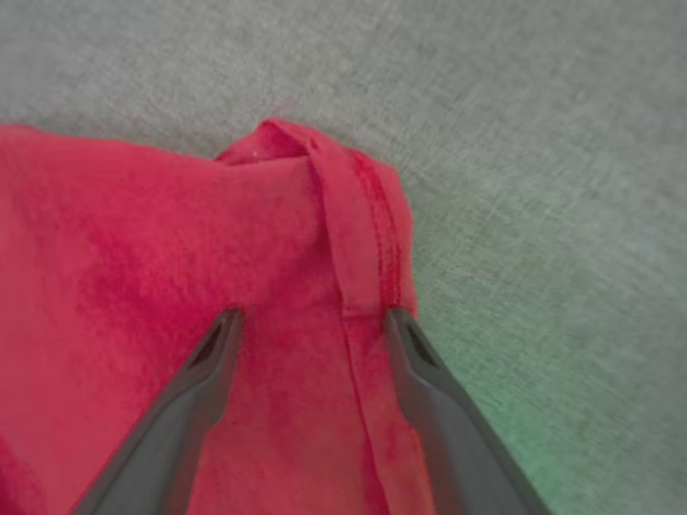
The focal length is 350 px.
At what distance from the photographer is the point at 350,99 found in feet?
0.41

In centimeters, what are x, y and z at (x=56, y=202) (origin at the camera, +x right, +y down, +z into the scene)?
(-10.0, -1.9, 11.3)

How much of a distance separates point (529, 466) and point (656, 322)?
5.9 centimetres

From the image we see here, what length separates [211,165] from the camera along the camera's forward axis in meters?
0.11

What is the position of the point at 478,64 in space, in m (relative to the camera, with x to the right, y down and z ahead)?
(0.046, -0.066, 0.126)

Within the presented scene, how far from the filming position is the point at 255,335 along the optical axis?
116 mm

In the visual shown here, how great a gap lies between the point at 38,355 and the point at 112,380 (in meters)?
0.03

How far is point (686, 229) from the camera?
12.1 centimetres

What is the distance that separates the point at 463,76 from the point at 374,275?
0.08 meters

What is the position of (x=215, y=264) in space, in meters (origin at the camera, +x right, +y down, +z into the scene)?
(-0.042, 0.002, 0.114)

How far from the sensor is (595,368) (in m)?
0.12

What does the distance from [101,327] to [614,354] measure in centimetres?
16.7

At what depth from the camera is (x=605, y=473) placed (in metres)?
0.12

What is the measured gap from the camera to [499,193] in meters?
0.12

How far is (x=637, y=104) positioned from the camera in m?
0.12

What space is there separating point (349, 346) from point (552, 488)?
7.6 cm

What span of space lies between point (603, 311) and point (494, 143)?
2.46 inches

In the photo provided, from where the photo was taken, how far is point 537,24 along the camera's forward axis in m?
0.13
